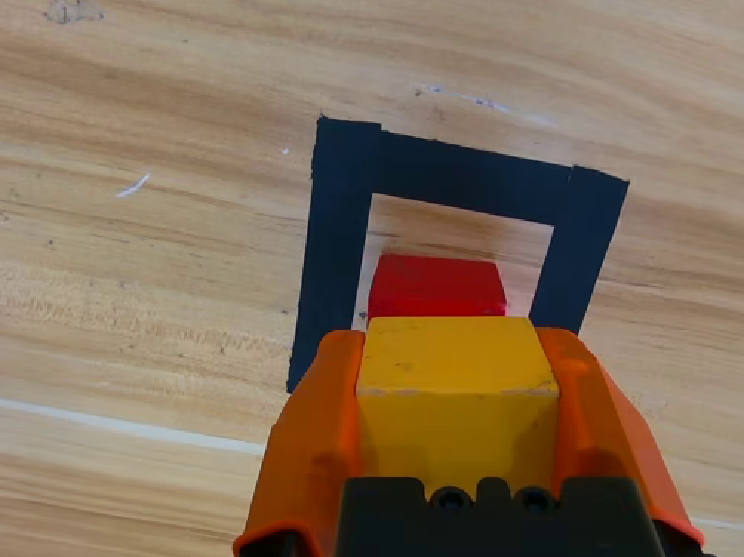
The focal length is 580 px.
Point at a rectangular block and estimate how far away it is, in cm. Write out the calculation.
Location: (458, 391)
Endpoints: (359, 405), (556, 405)
Span in the image = 556 - 359 = 197 px
Real span ≈ 3.8 cm
Distance = focal length * real span / span in the image = 580 * 3.8 / 197 = 11.2 cm
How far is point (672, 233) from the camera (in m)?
0.20
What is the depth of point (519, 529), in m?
0.07
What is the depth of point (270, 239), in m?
0.20
